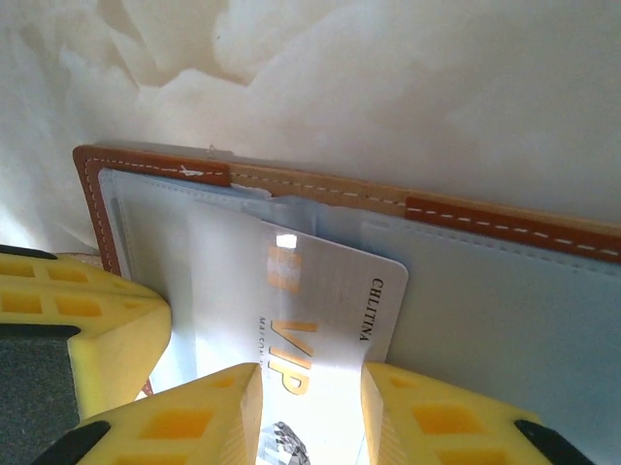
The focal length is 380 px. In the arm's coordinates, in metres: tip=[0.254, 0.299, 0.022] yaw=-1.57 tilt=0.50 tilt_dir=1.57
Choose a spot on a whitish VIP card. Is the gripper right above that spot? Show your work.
Whitish VIP card: at (305, 305)
Where the gripper would land: (323, 366)
Gap right in the image ≈ -0.005 m
Gap up in the image ≈ 0.017 m
Image right, in the arm's axes = (cos(yaw), sin(yaw)) = (cos(-1.57), sin(-1.57)) = (0.001, -1.000)
Image up, in the arm's axes = (-sin(yaw), cos(yaw)) = (1.000, 0.001)
Move = gap right · image right + gap up · image up = -0.005 · (0.001, -1.000) + 0.017 · (1.000, 0.001) = (0.017, 0.005) m
Goal = tip + move = (0.254, 0.299) + (0.017, 0.005) = (0.271, 0.304) m
Length of the move = √(0.017² + 0.005²) = 0.018 m
Lined up (within 0.02 m)? 0.018 < 0.02, so yes
